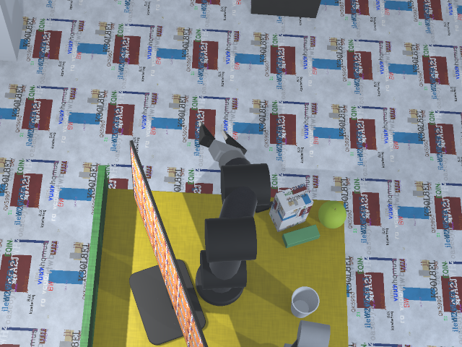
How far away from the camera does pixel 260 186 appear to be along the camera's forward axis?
6.700ft

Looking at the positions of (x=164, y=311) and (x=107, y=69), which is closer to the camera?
(x=164, y=311)

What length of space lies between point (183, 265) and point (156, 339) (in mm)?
228

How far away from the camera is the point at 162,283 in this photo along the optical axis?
230.7cm

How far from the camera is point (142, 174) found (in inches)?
75.21

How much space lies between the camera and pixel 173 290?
2.000 metres

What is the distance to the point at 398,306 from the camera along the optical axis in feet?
10.590

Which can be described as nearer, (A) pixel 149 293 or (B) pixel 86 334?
(B) pixel 86 334

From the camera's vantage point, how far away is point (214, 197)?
2.440 metres

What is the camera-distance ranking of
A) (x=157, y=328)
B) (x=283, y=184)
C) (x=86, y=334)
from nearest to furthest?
(x=86, y=334), (x=157, y=328), (x=283, y=184)

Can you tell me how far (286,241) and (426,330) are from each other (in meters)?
1.114

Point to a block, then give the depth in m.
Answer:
[300,236], 2.380 m

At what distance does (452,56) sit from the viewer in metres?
3.749

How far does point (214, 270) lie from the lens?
2.130 m

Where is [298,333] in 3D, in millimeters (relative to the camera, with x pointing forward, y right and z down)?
(1877, 158, 374)

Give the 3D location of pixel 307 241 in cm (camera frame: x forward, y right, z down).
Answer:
(240.2, 22.8, 20.4)

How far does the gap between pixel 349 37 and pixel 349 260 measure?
1.094 meters

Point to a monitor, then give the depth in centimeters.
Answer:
[152,281], 230.6 centimeters

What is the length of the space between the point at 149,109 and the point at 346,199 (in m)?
0.935
